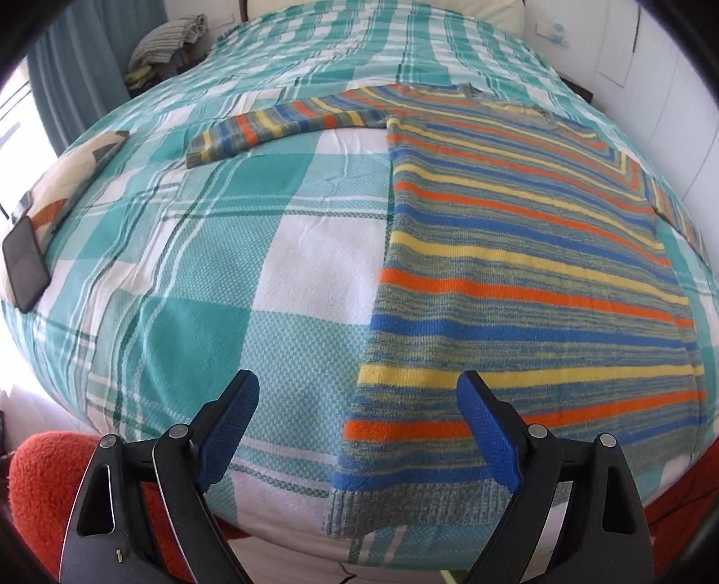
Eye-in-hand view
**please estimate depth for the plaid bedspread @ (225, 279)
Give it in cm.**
Around 16.7 centimetres

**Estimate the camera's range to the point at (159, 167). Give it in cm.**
Around 25.9 centimetres

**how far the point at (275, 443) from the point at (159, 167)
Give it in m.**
Around 0.344 metres

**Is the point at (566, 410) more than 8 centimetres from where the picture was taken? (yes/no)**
Yes

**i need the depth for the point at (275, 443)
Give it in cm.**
Around 12.6 centimetres

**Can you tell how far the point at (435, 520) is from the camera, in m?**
Around 0.104 metres

